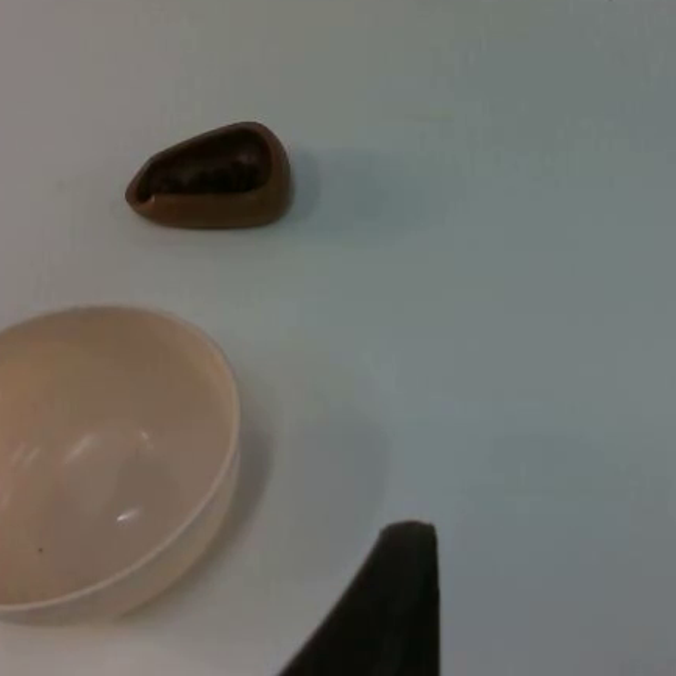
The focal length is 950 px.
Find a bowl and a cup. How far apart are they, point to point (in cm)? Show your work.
Bowl: at (97, 458), depth ≈ 46.1 cm
Cup: at (209, 177), depth ≈ 56.7 cm
Offset in the image plane ≈ 15.4 cm
Depth offset = 56.7 − 46.1 = 10.6 cm
Distance = √(offset in the image plane² + depth offset²) = √(15.4² + 10.6²) = 18.7 cm
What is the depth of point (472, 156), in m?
0.600
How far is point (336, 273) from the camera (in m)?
0.536
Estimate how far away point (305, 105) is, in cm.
64.0
